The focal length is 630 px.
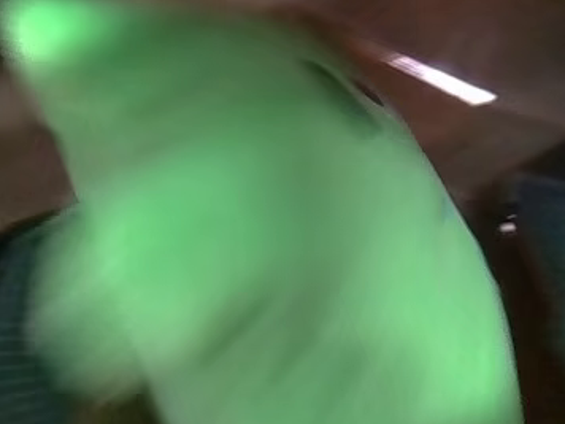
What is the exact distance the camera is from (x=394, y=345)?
0.092 m

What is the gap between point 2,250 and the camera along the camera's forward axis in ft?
0.248

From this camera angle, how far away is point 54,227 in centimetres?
8.2

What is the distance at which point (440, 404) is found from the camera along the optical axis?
0.298 ft

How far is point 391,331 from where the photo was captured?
9.2 cm

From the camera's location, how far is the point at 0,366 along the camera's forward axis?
0.070m

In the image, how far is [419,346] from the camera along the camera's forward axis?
3.67 inches
